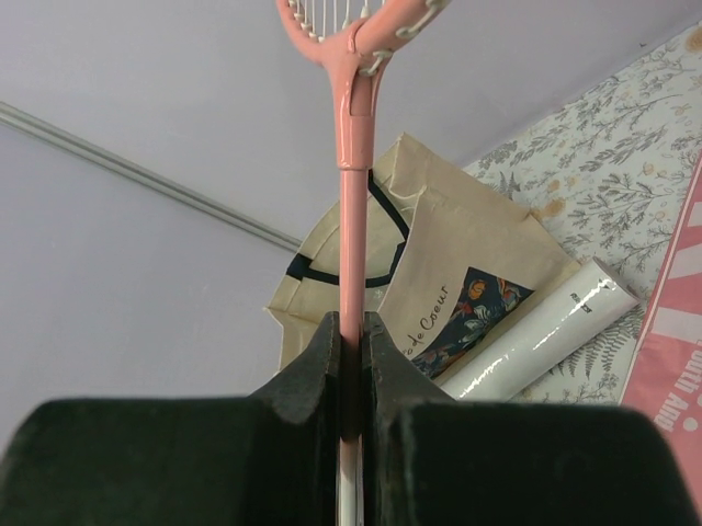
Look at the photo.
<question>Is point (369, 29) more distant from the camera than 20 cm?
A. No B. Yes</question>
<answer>A</answer>
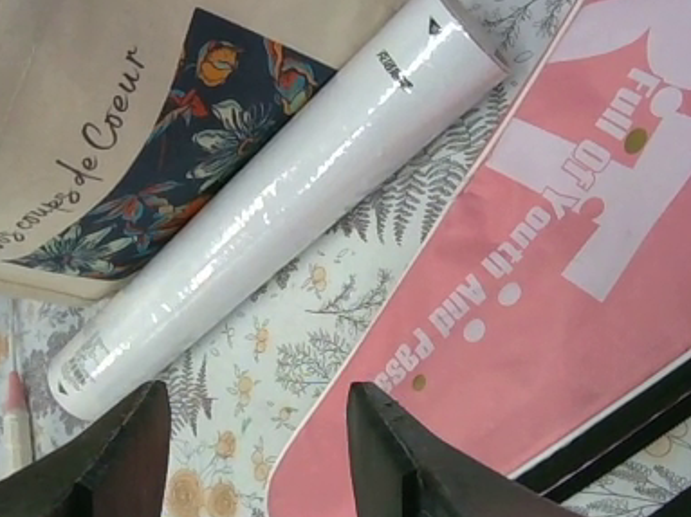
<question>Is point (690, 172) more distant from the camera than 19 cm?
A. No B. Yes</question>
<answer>B</answer>
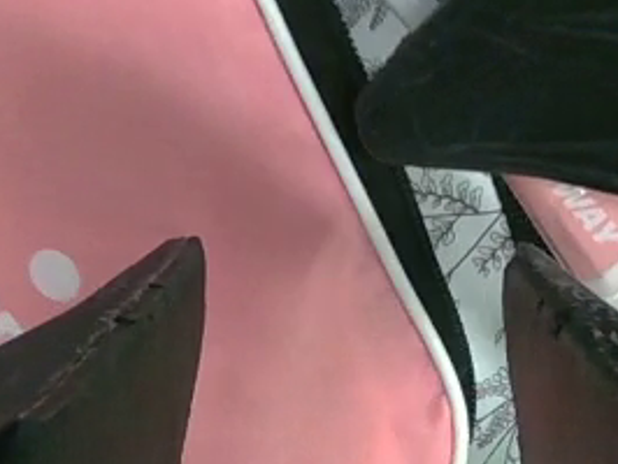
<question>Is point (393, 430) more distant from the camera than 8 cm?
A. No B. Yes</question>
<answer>B</answer>
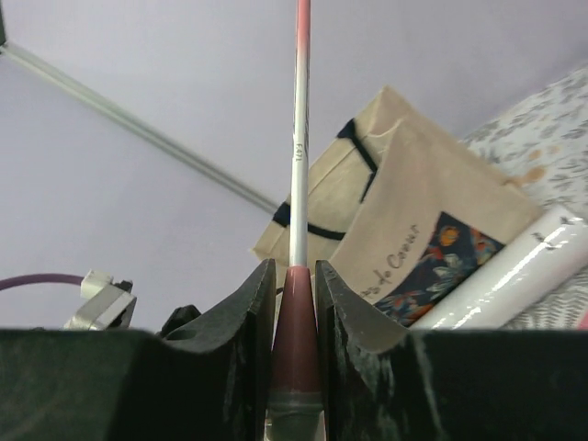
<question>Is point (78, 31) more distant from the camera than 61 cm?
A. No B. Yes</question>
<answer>B</answer>
